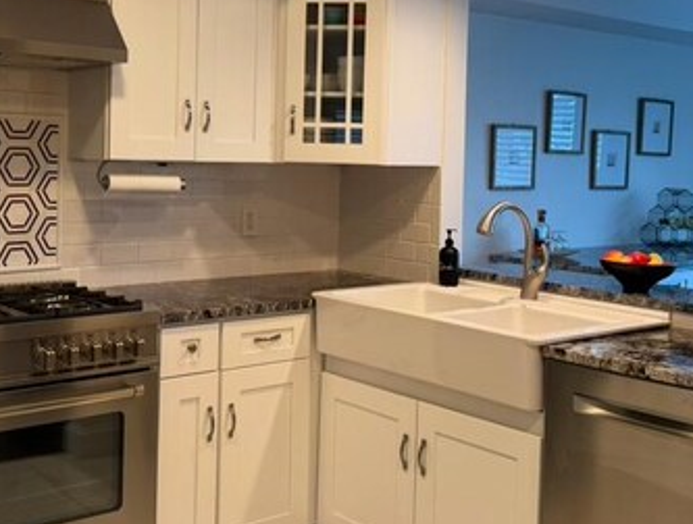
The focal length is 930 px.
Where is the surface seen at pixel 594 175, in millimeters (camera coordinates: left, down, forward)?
(-1555, -556, 6002)

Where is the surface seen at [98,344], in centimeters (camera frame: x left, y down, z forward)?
(75, 25, 278)

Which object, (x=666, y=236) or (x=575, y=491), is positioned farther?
(x=666, y=236)

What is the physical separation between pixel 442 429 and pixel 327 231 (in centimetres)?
141

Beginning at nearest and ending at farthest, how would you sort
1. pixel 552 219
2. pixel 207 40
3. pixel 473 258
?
1. pixel 207 40
2. pixel 473 258
3. pixel 552 219

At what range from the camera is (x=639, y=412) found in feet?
8.40

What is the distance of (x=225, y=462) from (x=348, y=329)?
620 mm

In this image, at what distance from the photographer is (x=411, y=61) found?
3.62m

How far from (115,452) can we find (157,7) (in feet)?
4.96

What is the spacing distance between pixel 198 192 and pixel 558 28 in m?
2.91

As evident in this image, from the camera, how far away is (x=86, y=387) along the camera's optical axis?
9.11ft

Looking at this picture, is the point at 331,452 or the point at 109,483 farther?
the point at 331,452

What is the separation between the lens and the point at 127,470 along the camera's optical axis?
2917 millimetres

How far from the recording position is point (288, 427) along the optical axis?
11.2 ft

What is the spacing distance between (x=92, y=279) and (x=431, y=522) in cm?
146

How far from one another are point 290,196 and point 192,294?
83cm

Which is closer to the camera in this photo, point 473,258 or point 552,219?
point 473,258

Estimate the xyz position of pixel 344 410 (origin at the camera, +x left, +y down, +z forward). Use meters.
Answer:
(0.01, 0.52, 3.38)

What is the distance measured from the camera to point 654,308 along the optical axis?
3088 mm

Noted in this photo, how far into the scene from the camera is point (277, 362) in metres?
3.35

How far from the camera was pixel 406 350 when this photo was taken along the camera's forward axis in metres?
3.07

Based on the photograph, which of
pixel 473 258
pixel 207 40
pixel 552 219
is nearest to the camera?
pixel 207 40

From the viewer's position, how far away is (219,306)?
315 cm
